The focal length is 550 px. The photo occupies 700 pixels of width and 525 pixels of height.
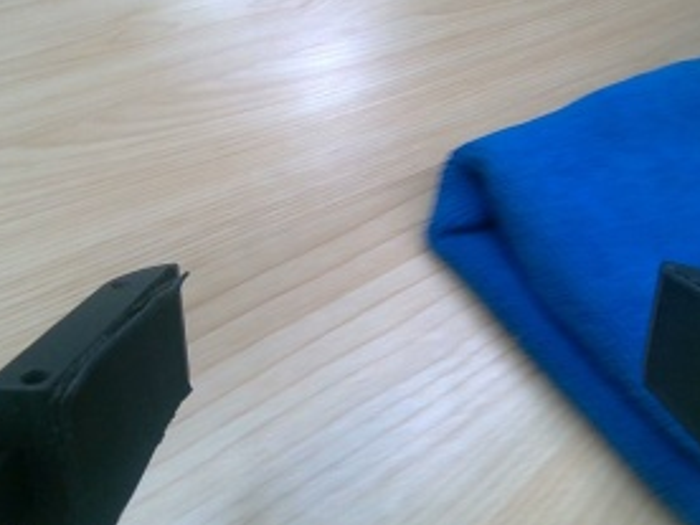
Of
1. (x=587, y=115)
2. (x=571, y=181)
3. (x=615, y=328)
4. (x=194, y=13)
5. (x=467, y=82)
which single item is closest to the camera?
(x=615, y=328)

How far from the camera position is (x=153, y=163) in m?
0.209

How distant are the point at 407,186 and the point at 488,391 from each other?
0.277 feet

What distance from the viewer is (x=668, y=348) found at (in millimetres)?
91

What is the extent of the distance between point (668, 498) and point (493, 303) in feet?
0.227

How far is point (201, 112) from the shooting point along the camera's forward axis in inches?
8.96

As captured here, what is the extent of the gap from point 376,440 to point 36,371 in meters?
0.105

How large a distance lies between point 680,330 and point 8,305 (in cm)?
17.8

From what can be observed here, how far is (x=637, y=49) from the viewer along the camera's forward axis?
27.8cm

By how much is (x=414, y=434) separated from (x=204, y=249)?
91 mm

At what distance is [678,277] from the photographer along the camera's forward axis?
0.088m

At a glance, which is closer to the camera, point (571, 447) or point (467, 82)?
point (571, 447)

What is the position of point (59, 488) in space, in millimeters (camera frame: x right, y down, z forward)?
(-33, 25, 62)

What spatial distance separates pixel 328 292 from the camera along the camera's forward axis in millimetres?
179

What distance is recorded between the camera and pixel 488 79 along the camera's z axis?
254mm

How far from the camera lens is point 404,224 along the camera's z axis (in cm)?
19.8

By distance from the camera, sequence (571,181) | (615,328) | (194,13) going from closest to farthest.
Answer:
(615,328) → (571,181) → (194,13)

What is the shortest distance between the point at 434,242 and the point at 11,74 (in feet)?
0.641

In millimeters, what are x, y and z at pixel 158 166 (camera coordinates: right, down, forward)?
(-72, -36, 208)

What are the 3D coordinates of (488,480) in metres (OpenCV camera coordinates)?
(0.037, 0.058, 0.146)

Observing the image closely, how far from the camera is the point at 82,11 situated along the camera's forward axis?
26.8 cm

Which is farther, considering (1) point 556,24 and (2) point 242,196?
(1) point 556,24

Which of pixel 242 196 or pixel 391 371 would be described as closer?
pixel 391 371
